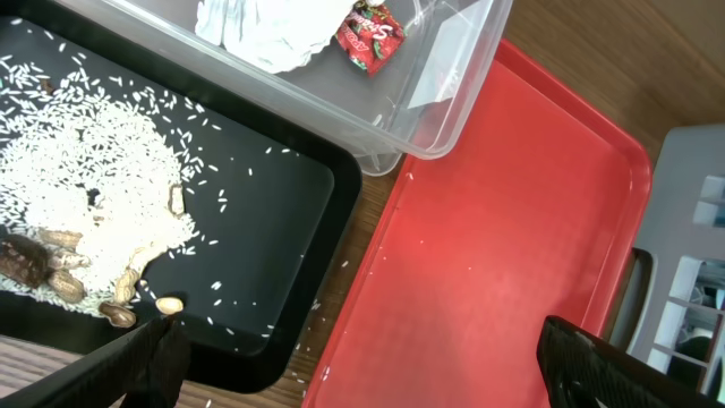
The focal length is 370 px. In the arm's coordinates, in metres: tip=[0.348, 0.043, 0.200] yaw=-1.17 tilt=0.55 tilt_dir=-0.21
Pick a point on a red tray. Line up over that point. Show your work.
Red tray: at (502, 244)
Spot straight below the gripper: (275, 242)
Offset right in the picture ≈ 0.223 m
Offset up in the picture ≈ -0.009 m
Picture right, in the arm's axes = (cos(yaw), sin(yaw)) = (cos(-1.17), sin(-1.17)) = (0.390, -0.921)
Picture up, in the arm's axes = (-sin(yaw), cos(yaw)) = (0.921, 0.390)
Move = offset right × picture right + offset up × picture up = 0.223 × (0.390, -0.921) + (-0.009) × (0.921, 0.390) = (0.079, -0.209) m
Goal = tip + move = (0.348, 0.043) + (0.079, -0.209) = (0.427, -0.166) m
Length of the move = √(0.079² + (-0.209)²) = 0.223 m
Lined up before moving (within 0.02 m)? 0.223 ≥ 0.02, so no
